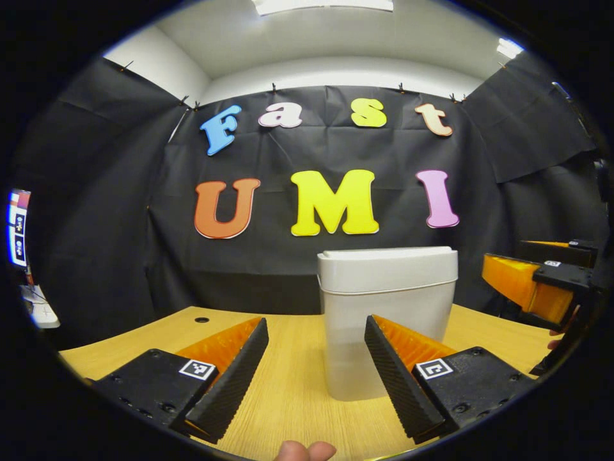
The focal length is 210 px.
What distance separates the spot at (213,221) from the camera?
Estimated at 77.3 cm.
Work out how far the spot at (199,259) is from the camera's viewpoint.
75.1 cm or so.
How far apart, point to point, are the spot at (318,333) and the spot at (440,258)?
Looks like 49.9 cm.
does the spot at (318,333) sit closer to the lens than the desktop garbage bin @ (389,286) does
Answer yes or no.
No.
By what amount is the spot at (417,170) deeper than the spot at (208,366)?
67.7 cm, approximately.
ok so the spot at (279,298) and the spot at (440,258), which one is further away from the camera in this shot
That would be the spot at (279,298).
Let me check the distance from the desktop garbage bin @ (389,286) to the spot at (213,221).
Looks like 74.8 cm.
